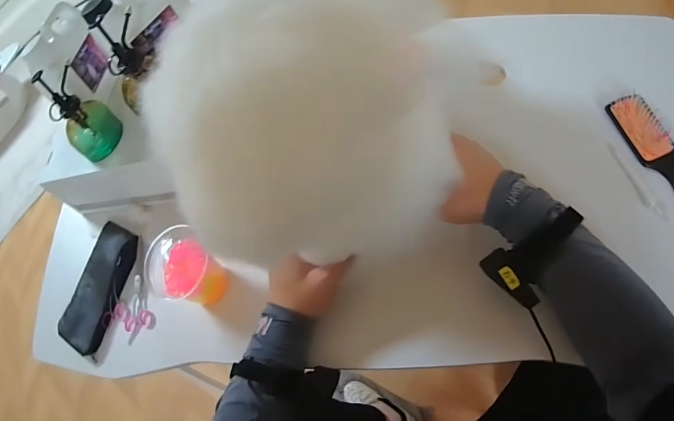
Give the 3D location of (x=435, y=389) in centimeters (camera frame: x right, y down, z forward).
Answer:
(26.1, 49.8, 109.1)

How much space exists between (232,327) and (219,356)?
4.6 cm

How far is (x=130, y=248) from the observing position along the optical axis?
0.61 metres

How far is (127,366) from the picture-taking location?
0.55 meters

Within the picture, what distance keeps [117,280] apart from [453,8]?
6.768 feet

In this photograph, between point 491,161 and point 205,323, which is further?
point 205,323

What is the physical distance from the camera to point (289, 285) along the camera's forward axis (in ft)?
1.47

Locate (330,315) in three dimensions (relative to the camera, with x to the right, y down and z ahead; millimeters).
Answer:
(-9, 113, 452)

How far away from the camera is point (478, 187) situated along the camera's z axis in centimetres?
41.8

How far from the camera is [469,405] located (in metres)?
1.07

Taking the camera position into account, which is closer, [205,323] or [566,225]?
[566,225]

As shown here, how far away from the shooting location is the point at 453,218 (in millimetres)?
428

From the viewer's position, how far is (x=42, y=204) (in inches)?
70.36

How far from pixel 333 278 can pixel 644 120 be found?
45.8cm

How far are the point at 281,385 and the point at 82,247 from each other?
470 mm

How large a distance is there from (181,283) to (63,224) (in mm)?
399

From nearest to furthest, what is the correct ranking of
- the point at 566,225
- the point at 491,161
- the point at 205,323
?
the point at 566,225 < the point at 491,161 < the point at 205,323

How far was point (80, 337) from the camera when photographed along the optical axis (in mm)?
559

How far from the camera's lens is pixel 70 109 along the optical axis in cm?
50.5

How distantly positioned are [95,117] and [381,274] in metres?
0.46

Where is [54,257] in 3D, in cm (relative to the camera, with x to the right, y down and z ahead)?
(-53.3, 8.8, 67.6)

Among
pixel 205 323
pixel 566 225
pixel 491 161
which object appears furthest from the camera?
pixel 205 323
